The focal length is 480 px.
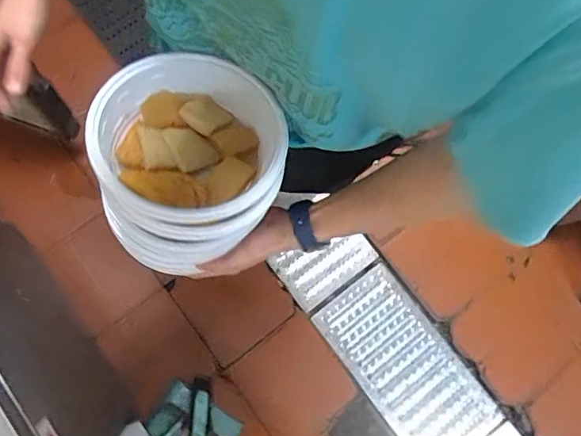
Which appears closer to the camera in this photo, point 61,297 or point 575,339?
point 61,297

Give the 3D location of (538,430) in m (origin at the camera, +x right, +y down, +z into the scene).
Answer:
(0.709, 0.622, 1.605)

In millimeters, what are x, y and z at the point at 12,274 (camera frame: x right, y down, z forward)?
(-809, 167, 1296)

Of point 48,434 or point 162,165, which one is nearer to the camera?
point 162,165

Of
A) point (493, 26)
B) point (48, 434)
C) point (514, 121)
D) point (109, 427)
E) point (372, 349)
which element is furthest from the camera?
point (372, 349)

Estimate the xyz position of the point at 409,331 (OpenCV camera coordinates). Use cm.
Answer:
(35.4, 35.1, 161.3)

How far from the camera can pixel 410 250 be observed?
5.387ft

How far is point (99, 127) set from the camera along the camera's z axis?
0.395 metres

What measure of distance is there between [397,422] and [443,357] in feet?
0.811

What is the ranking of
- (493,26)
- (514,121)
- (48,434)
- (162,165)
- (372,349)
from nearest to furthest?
(493,26), (514,121), (162,165), (48,434), (372,349)

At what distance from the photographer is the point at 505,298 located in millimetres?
1682

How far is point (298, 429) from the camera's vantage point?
1.441 metres

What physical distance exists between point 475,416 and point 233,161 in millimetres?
1464

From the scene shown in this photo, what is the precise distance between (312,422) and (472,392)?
0.514m

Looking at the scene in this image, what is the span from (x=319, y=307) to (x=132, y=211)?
1.193m

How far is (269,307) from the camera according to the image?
1.500m

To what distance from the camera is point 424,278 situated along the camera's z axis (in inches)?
64.69

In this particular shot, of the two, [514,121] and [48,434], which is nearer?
[514,121]

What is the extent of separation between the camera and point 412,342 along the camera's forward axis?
160.9 cm

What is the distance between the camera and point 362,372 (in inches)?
61.16

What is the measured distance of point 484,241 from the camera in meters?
1.696

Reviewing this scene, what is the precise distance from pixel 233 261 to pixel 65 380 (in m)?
1.101

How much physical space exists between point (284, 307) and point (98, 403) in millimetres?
622
